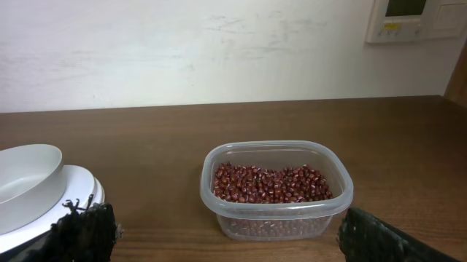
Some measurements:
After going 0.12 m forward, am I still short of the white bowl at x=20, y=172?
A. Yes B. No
A
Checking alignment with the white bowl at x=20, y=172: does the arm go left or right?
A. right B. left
B
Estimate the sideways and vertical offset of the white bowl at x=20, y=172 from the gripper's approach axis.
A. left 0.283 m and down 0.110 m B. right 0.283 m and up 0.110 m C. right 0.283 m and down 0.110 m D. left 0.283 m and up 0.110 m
A
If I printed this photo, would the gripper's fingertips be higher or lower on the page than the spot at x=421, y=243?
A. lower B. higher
B
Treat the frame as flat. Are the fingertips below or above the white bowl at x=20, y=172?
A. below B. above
A
